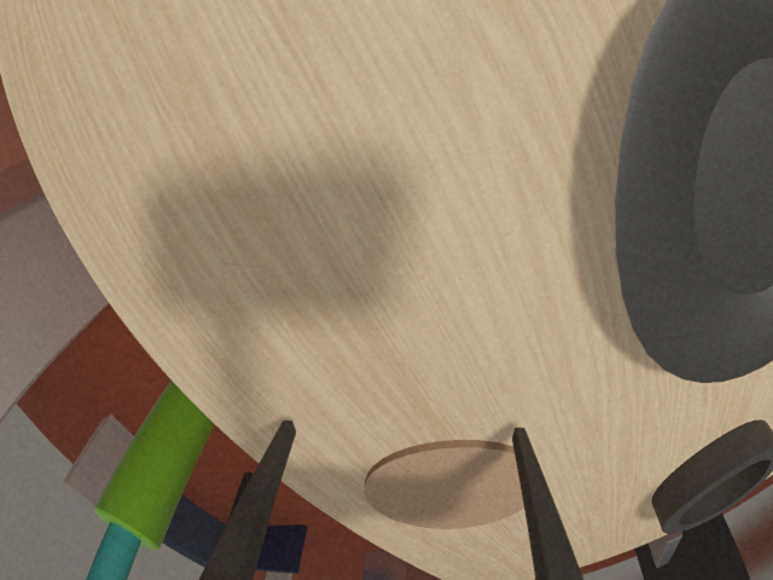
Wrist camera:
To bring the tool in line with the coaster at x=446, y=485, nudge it right.
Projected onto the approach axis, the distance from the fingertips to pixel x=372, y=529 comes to 0.2 inches.
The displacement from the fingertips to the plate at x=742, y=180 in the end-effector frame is 4.2 inches right, 4.0 inches up and 0.0 inches back.
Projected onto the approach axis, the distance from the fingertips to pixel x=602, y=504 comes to 0.3 inches.
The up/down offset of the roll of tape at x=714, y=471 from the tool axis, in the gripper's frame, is 1.9 inches down.
